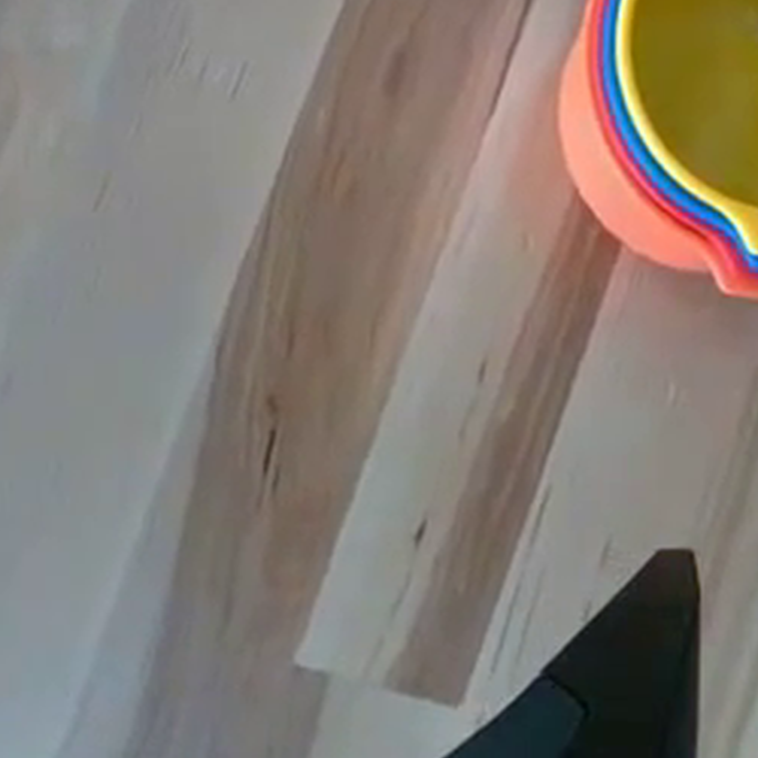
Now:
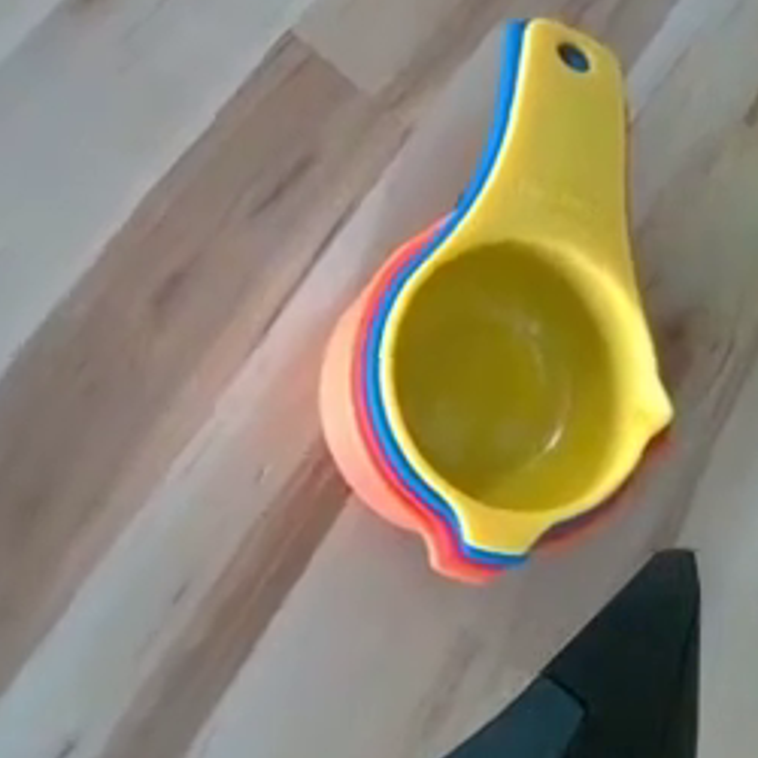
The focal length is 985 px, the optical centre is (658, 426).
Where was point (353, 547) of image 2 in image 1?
[632, 300]
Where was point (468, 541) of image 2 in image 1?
[753, 251]
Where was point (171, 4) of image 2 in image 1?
out of view
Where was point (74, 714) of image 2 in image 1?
[419, 497]
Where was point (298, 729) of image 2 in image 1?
[621, 485]
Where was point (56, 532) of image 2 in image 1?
[359, 333]
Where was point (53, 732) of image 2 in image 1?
[406, 516]
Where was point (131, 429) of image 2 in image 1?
[398, 221]
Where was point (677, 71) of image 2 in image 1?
out of view
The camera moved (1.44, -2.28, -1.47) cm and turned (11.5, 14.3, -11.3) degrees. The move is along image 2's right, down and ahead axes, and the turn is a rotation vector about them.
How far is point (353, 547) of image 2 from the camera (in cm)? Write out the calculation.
In image 1: (632, 300)
Lens distortion: small
Without the rotation = (632, 300) rotated by (-11.5, -14.3, 11.3) degrees = (387, 470)
Disparity in y = 470 - 547 = -77 px
Pixels from centre = 470 - 426 = 44 px
Depth = (focal length * move down - pixels from centre * move ahead) / disparity = (985 * (-2.28) - 44 * (-1.47)) / (-77) = (-2245.8 - (-64.68)) / (-77) = -2181.12 / (-77) = 28.3 cm
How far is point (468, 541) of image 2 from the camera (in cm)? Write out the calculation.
In image 1: (753, 251)
Lens distortion: small
Without the rotation = (753, 251) rotated by (-11.5, -14.3, 11.3) degrees = (520, 447)
Disparity in y = 447 - 541 = -94 px
Pixels from centre = 447 - 426 = 21 px
Depth = (focal length * move down - pixels from centre * move ahead) / disparity = (985 * (-2.28) - 21 * (-1.47)) / (-94) = (-2245.8 - (-30.87)) / (-94) = -2214.93 / (-94) = 23.6 cm
